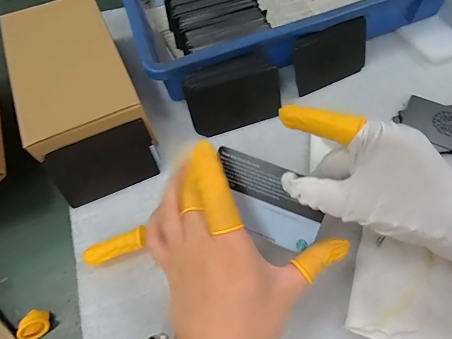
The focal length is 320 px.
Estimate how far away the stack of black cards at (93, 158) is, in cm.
28.9
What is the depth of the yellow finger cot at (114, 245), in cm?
26.6
